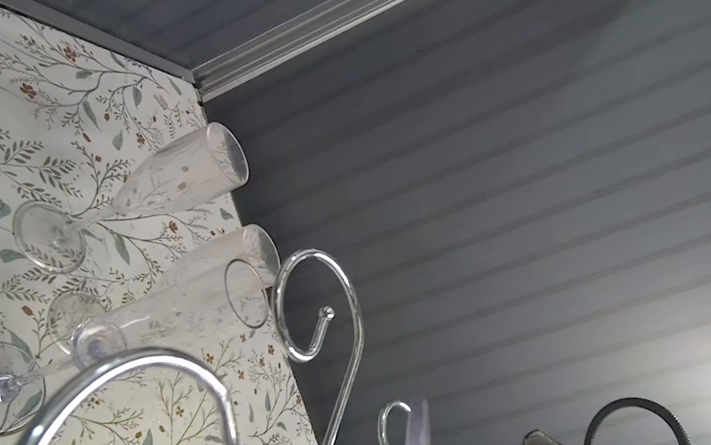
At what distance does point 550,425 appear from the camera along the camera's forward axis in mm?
747

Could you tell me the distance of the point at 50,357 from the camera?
46.4 cm

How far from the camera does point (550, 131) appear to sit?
74.7cm

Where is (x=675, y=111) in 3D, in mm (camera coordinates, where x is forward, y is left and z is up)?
(690, -482, 154)

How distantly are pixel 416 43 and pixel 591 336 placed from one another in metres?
0.529

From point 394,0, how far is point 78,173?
524 millimetres

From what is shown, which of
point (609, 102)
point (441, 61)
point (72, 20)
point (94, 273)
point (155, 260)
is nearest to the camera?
point (94, 273)

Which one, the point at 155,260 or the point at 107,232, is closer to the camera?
the point at 107,232

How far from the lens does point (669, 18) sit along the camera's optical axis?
69.4 cm

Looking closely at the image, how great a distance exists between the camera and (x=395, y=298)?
2.720ft

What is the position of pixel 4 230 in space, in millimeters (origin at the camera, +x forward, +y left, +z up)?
(477, 309, -11)

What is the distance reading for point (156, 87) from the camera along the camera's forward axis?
76.3cm

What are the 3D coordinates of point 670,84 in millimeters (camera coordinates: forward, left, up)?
(693, -473, 191)

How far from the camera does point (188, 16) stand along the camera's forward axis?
764 mm

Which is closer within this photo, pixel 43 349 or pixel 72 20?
pixel 43 349

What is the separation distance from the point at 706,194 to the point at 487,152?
0.334 meters

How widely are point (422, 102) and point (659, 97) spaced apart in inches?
14.22

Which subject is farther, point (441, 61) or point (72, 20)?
point (441, 61)

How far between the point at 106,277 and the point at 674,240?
76.8 cm

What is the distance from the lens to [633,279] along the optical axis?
706mm

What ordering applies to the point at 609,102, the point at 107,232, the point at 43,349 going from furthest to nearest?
the point at 609,102 > the point at 107,232 > the point at 43,349

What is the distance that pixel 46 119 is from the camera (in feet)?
1.855

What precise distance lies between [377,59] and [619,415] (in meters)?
0.679
